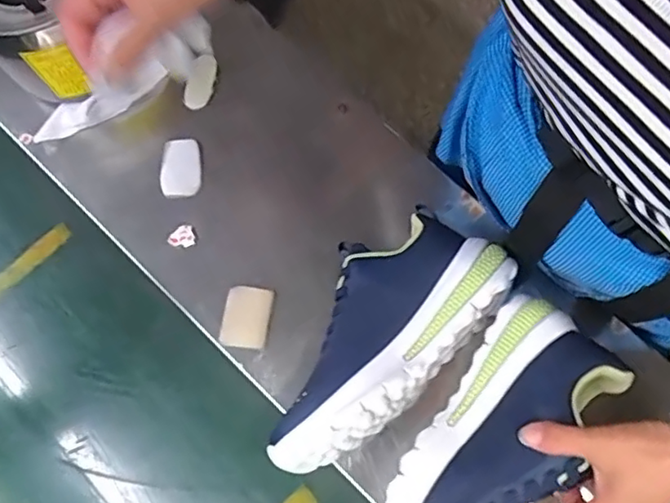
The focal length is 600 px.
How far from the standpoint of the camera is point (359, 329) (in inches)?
18.56

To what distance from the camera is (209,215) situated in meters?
0.584

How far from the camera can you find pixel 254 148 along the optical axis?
60.3 centimetres

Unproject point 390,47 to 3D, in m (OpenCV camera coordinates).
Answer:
(0.140, -0.510, 1.485)

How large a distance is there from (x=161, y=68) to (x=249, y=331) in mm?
235

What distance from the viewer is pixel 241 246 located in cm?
58.4

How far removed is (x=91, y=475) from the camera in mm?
540

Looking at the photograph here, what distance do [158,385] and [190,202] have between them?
173 millimetres

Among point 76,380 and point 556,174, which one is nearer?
point 556,174

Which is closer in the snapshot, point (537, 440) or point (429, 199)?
point (537, 440)

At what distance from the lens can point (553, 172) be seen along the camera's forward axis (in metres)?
0.407

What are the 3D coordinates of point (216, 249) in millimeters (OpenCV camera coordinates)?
(-113, -2, 581)

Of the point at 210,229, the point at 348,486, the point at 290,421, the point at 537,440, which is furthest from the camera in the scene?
the point at 210,229

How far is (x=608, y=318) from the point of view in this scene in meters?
0.545

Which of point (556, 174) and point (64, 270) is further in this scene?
point (64, 270)

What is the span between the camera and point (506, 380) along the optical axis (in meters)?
0.438

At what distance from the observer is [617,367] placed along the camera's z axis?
0.427 metres

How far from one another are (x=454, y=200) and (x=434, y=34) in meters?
0.922

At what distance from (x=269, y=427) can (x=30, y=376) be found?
0.728ft

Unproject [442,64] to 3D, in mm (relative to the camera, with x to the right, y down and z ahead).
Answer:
(250, -432, 1367)

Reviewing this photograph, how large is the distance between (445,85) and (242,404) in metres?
1.023

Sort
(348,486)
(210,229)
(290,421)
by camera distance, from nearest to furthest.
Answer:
(290,421) → (348,486) → (210,229)

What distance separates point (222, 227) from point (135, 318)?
12.1 cm
